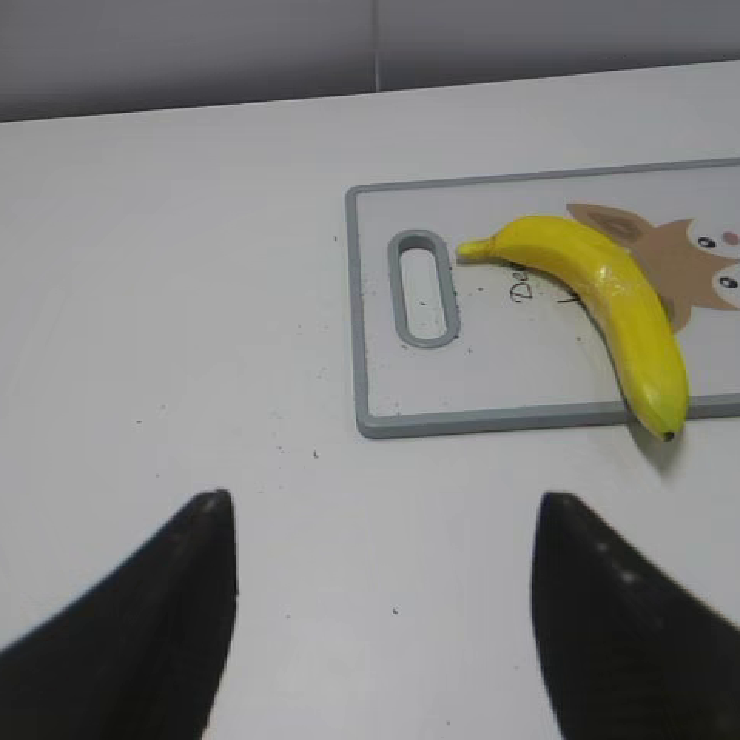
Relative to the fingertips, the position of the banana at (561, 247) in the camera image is higher.
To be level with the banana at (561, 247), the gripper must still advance 0.368 m.
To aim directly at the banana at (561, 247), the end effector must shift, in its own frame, down.
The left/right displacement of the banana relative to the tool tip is 0.116 m right.
